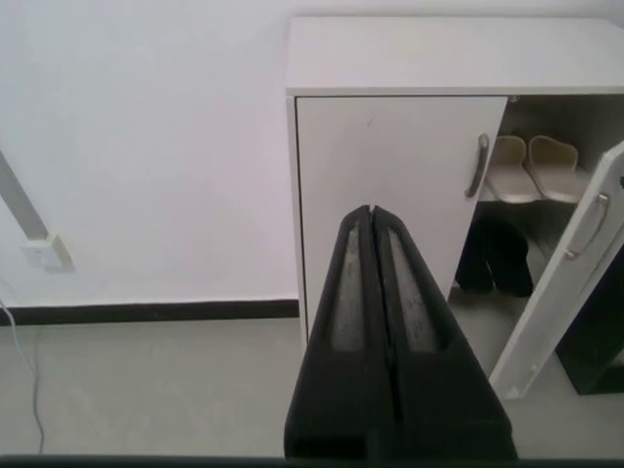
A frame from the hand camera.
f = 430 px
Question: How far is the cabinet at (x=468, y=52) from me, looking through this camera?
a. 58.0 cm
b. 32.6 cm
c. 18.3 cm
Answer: a

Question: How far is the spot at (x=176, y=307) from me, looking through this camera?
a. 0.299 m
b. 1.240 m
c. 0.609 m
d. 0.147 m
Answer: b

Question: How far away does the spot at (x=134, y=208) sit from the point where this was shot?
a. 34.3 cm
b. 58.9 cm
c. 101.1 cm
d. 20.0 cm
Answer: c

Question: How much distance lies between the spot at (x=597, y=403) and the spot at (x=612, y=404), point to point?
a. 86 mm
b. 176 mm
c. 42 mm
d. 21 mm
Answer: c

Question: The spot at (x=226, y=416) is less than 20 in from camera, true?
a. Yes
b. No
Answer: b

